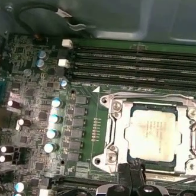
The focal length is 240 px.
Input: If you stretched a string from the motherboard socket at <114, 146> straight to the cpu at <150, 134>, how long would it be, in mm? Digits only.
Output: 34
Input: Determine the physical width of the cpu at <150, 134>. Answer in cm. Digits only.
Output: 4.8
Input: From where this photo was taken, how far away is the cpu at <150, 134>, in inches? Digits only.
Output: 8.3
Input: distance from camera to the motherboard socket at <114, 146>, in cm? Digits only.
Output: 21.3
